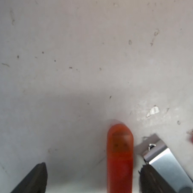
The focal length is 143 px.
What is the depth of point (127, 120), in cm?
9.8
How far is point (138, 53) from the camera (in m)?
0.090
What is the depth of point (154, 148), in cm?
10.1
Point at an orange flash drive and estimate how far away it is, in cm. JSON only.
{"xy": [120, 169], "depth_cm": 9.1}
